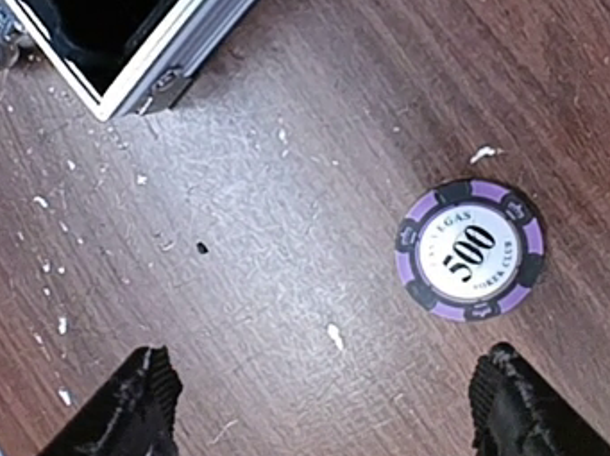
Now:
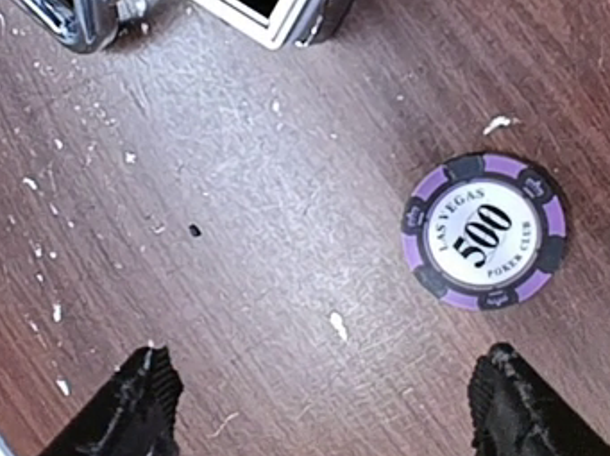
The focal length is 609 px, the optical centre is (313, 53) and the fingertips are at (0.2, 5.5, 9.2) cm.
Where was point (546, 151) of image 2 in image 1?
[526, 178]
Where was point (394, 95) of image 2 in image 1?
[391, 127]
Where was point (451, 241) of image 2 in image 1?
[441, 258]
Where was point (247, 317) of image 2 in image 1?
[249, 328]
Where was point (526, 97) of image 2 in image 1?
[509, 130]
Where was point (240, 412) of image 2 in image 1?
[239, 419]
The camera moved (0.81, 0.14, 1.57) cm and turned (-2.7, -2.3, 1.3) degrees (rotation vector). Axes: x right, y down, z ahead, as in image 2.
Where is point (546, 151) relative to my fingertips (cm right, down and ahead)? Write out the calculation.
Same point in image 1: (526, 178)
Lens distortion: too large to triangulate
Depth ≈ 13.3 cm
Right of the camera ≈ 5.4 cm
Down from the camera ≈ 2.3 cm
From the fingertips = (right, down, depth) − fingertips = (5.4, 2.3, 13.3) − (0.2, 5.5, 9.2) = (5.2, -3.2, 4.1) cm
Between the fingers? no
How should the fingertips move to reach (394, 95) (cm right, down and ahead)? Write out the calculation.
Same point in image 1: (391, 127)
Lens distortion: small
Without the rotation = (391, 127) rotated by (2.7, 2.3, -1.3) degrees = (417, 96)
Parallax in x = 417 − 394 = 23 px
Pixels from centre = 417 − 313 = 104 px
Depth = (focal length × move right − pixels from centre × move ahead) ÷ parallax = (609 × 0.81 − 104 × 1.57) ÷ 23 = (493.29 − 163.28) ÷ 23 = 330.01 ÷ 23 = 14.3 cm
Right of the camera = (x − centre x) × depth ÷ focal length = (394 − 313) × 14.3 ÷ 609 = 1.9 cm
Down from the camera = (y − centre y) × depth ÷ focal length = (95 − 53) × 14.3 ÷ 609 = 1.0 cm
From the fingertips = (right, down, depth) − fingertips = (1.9, 1.0, 14.3) − (0.2, 5.5, 9.2) = (1.7, -4.5, 5.1) cm
Between the fingers? no
